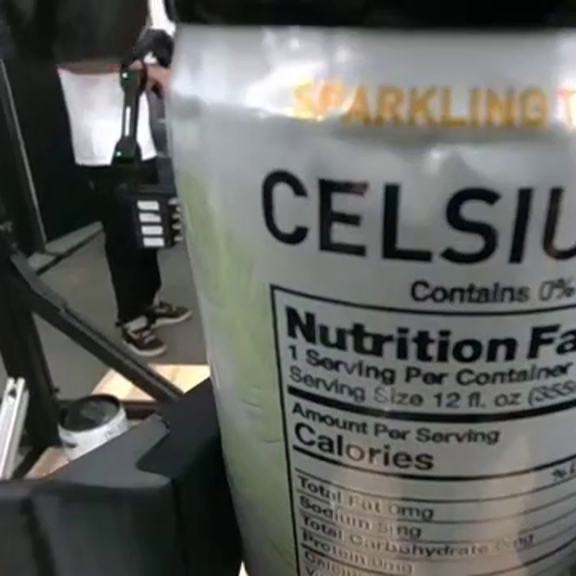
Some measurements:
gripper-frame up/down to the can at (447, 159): 50 millimetres up
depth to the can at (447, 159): 42 millimetres
